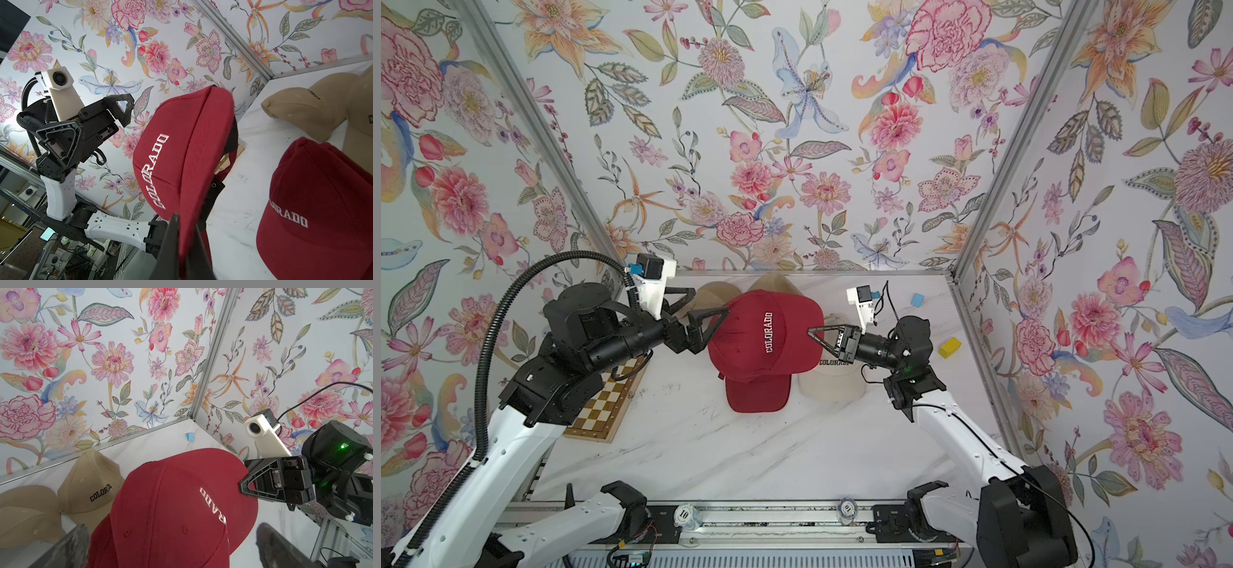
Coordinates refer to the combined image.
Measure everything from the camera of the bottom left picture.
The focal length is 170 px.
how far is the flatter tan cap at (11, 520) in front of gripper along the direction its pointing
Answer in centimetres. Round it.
17 centimetres
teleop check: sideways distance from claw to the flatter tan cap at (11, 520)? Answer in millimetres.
326 millimetres left
